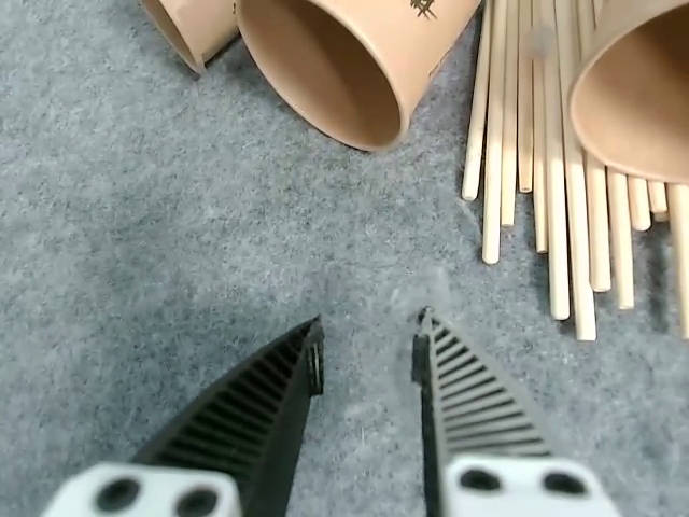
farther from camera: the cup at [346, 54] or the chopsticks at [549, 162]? The farther one is the cup.
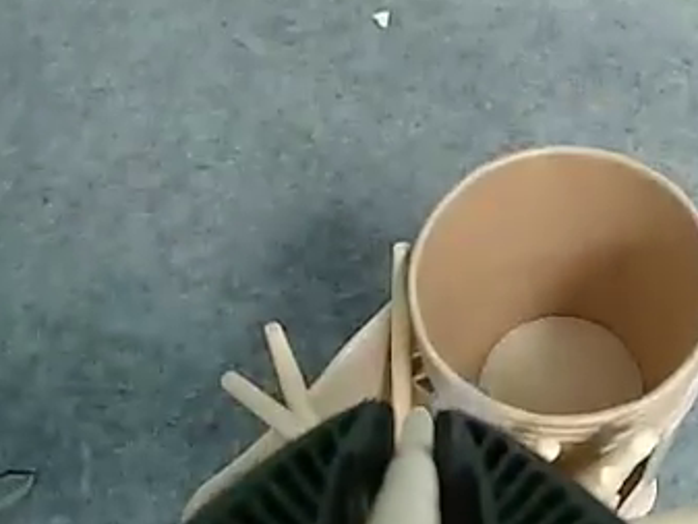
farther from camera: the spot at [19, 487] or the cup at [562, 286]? The farther one is the spot at [19, 487].
